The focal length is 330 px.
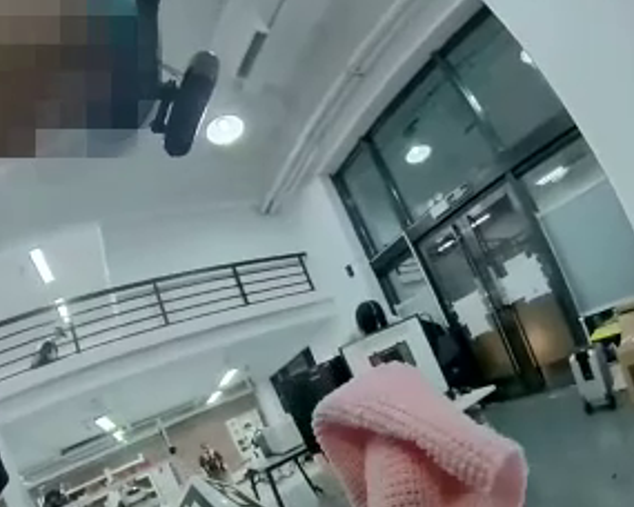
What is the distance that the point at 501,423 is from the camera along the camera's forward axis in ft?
8.998

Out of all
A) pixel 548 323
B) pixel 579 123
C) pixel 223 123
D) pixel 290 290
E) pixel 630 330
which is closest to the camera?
pixel 630 330

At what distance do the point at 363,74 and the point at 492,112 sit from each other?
68.19 inches

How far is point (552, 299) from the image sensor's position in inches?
122.83

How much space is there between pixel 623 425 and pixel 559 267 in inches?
76.81

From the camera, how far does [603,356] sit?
1995mm

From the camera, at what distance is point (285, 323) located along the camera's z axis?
541.3cm

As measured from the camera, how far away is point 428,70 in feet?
14.342

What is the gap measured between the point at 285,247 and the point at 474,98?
153.76 inches

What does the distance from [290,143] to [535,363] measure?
5.036 meters

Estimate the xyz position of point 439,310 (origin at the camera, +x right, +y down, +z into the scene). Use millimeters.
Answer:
(1652, 715, 4382)

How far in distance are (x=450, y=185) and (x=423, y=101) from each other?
124.2 centimetres

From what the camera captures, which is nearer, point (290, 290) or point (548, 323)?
point (548, 323)

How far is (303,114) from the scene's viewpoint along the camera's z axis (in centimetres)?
561.8

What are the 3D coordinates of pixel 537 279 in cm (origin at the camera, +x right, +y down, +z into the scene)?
(239.9, 14.1, 328.2)

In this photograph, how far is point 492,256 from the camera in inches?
147.68

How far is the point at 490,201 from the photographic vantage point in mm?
3754

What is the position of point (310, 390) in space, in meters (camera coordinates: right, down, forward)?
(-0.056, 0.725, 1.740)

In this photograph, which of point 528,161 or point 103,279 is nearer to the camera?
point 528,161

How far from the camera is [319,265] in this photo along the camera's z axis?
19.954 ft

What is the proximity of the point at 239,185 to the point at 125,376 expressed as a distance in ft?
12.494

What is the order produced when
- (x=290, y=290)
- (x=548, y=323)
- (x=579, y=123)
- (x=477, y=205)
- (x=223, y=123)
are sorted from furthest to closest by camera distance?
(x=290, y=290), (x=223, y=123), (x=477, y=205), (x=548, y=323), (x=579, y=123)

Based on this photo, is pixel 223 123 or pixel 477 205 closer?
pixel 477 205
